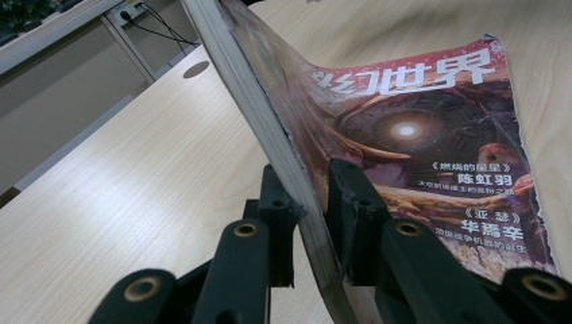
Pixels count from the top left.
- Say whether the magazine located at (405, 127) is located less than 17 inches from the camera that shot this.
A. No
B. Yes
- B.
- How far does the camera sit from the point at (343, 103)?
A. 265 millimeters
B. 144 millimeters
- A.
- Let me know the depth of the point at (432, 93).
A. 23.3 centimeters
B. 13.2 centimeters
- A.
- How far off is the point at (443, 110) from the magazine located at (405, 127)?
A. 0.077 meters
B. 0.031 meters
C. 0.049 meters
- B.
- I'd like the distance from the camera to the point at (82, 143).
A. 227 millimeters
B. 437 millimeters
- B.
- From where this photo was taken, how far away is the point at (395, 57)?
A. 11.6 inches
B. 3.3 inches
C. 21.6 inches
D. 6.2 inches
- A.
